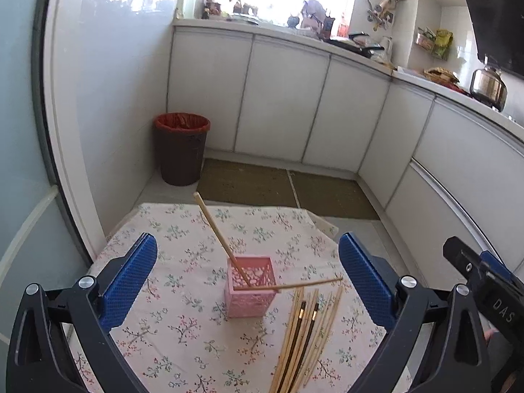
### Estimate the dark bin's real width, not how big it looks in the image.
Maybe 0.207 m.

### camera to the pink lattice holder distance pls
That's 0.309 m.

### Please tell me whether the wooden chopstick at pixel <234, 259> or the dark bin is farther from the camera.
The dark bin is deeper.

